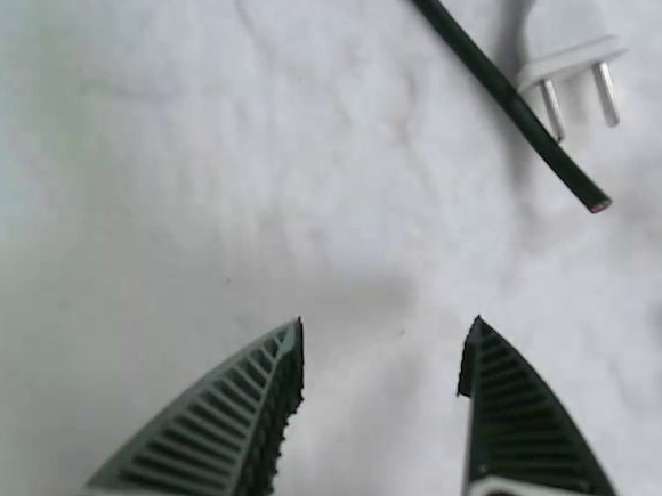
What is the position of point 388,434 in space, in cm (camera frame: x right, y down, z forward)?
(1.6, 5.3, 14.8)

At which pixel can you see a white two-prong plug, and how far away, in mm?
(563, 39), 118 mm

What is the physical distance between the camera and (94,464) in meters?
0.167

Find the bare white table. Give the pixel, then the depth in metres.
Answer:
(139, 139), 0.150 metres

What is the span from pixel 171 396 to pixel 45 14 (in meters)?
0.119

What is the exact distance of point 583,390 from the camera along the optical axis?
0.136 m

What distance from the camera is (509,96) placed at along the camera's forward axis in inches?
4.96

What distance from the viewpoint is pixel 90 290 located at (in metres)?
0.159

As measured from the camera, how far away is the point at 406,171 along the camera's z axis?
0.137 metres

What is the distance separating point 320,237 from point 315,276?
11 millimetres

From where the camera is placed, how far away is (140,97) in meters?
0.148

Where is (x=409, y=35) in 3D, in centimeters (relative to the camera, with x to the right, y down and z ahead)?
(2.0, -5.4, 13.2)

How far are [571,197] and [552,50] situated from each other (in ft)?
0.119

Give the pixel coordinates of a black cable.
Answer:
(481, 76)

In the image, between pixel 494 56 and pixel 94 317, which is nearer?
pixel 494 56

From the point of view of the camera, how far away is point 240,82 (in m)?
0.142

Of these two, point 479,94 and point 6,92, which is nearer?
point 479,94

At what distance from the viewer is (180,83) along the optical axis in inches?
5.71
